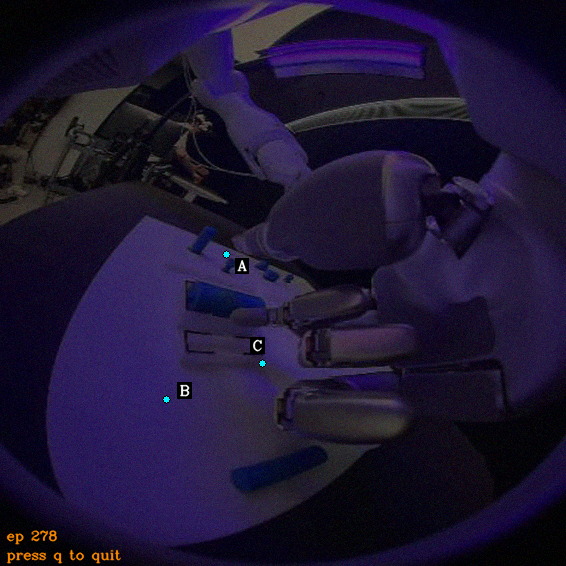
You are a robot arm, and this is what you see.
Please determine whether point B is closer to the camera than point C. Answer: Yes.
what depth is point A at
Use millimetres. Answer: Around 295 millimetres.
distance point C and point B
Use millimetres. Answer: Around 76 millimetres.
